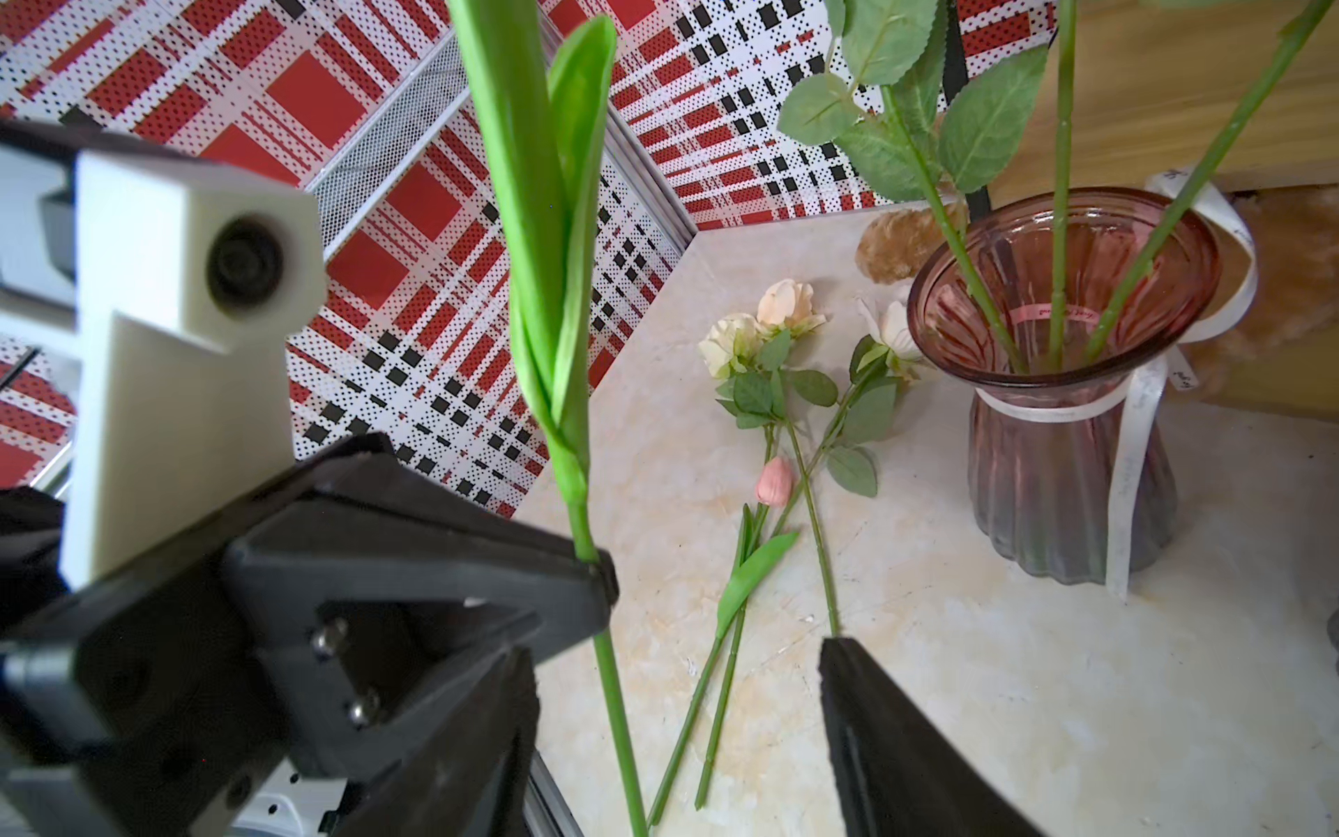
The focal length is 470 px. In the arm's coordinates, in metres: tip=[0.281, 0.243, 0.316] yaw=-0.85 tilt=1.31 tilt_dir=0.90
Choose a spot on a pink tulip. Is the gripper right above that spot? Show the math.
Pink tulip: pixel (775, 482)
Going straight down, the gripper lands at: (967, 836)
Gap right in the image ≈ -0.065 m
Gap up in the image ≈ 0.241 m
Image right, in the arm's axes = (cos(yaw), sin(yaw)) = (cos(-0.85), sin(-0.85)) = (0.660, -0.751)
Image up, in the arm's axes = (-sin(yaw), cos(yaw)) = (0.751, 0.660)
Move = gap right × image right + gap up × image up = -0.065 × (0.660, -0.751) + 0.241 × (0.751, 0.660) = (0.138, 0.208) m
New position = tip + move = (0.281, 0.243) + (0.138, 0.208) = (0.419, 0.451) m
Length of the move = √(0.138² + 0.208²) = 0.250 m
Lined up (within 0.02 m)? 0.250 ≥ 0.02, so no
